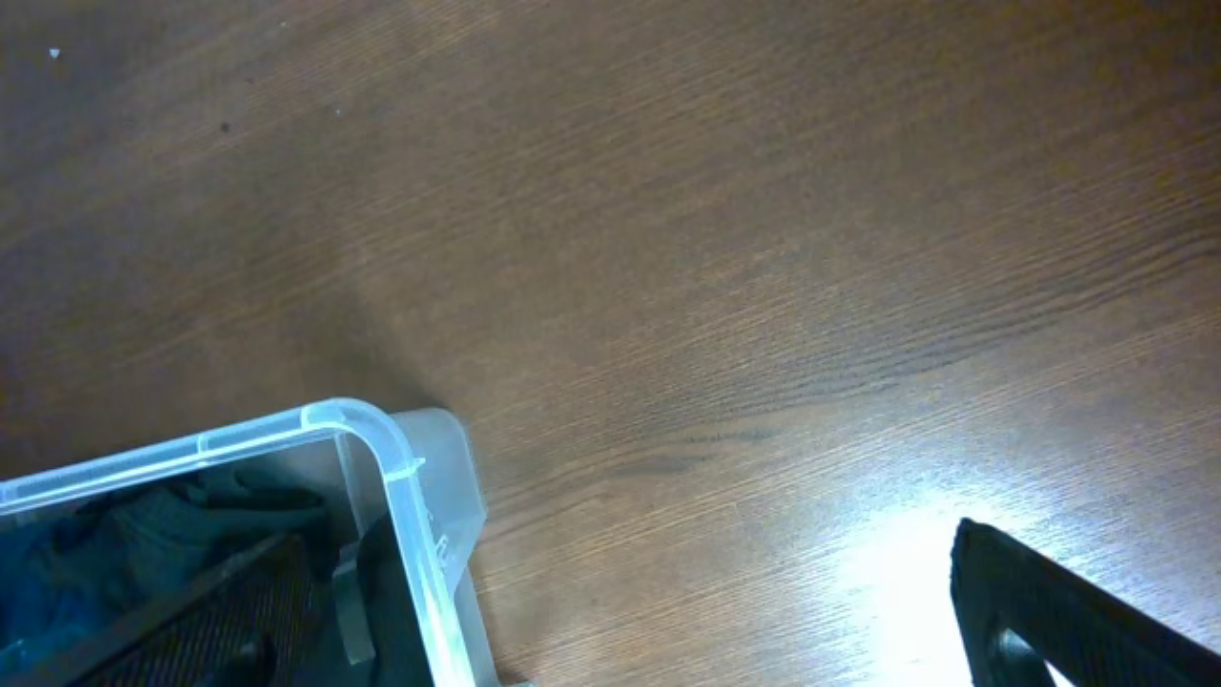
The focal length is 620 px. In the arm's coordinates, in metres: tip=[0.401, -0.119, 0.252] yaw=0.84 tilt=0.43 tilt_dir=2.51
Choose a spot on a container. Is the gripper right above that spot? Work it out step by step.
Container: pixel (395, 457)
Going straight down, the gripper lands at: (628, 400)
Offset right in the image: about -0.088 m
Offset up in the image: about -0.010 m
Image right, in the arm's axes = (cos(yaw), sin(yaw)) = (cos(0.84), sin(0.84)) = (0.667, 0.745)
Image up, in the arm's axes = (-sin(yaw), cos(yaw)) = (-0.745, 0.667)
Move = offset right * image right + offset up * image up = -0.088 * (0.667, 0.745) + (-0.010) * (-0.745, 0.667) = (-0.051, -0.072) m
New position = tip + move = (0.401, -0.119) + (-0.051, -0.072) = (0.350, -0.191) m
Length of the move = sqrt((-0.051)^2 + (-0.072)^2) = 0.088 m
Lined up (within 0.02 m)? 0.088 >= 0.02, so no
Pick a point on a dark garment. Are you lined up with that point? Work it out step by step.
Dark garment: pixel (111, 556)
Going straight down, the gripper lands at: (628, 400)
Offset right in the image: about -0.276 m
Offset up in the image: about -0.081 m
Image right, in the arm's axes = (cos(yaw), sin(yaw)) = (cos(0.84), sin(0.84)) = (0.667, 0.745)
Image up, in the arm's axes = (-sin(yaw), cos(yaw)) = (-0.745, 0.667)
Move = offset right * image right + offset up * image up = -0.276 * (0.667, 0.745) + (-0.081) * (-0.745, 0.667) = (-0.124, -0.260) m
New position = tip + move = (0.401, -0.119) + (-0.124, -0.260) = (0.277, -0.379) m
Length of the move = sqrt((-0.124)^2 + (-0.260)^2) = 0.288 m
Lined up (within 0.02 m)? 0.288 >= 0.02, so no
